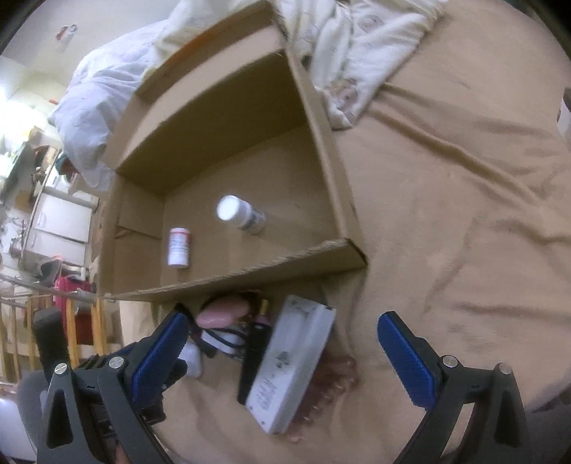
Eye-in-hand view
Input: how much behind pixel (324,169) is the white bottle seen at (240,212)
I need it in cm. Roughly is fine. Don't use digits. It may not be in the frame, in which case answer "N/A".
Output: nine centimetres
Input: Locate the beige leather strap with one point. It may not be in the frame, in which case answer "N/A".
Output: N/A
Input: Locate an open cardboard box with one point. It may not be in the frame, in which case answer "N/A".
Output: (323,139)
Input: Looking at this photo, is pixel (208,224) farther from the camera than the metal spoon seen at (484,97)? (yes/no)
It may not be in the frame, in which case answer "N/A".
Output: N/A
